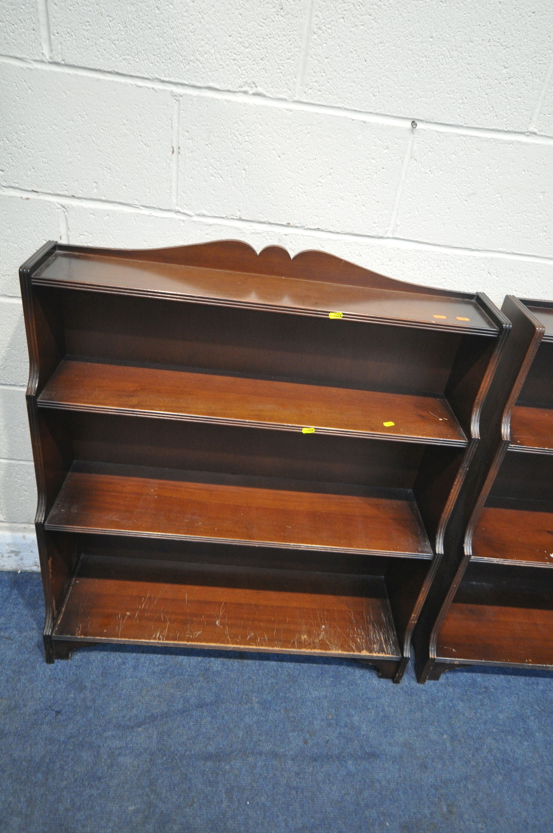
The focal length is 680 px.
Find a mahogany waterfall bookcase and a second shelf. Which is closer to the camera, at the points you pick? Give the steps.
Mahogany waterfall bookcase: at (250, 447), depth ≈ 141.9 cm
Second shelf: at (248, 402), depth ≈ 124.2 cm
Compare the depths: 124.2 < 141.9
Closer: second shelf
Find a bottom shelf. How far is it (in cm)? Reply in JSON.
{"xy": [227, 608], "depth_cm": 149.3}
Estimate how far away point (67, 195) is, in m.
1.260
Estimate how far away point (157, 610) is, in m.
1.475
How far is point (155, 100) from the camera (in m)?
1.194
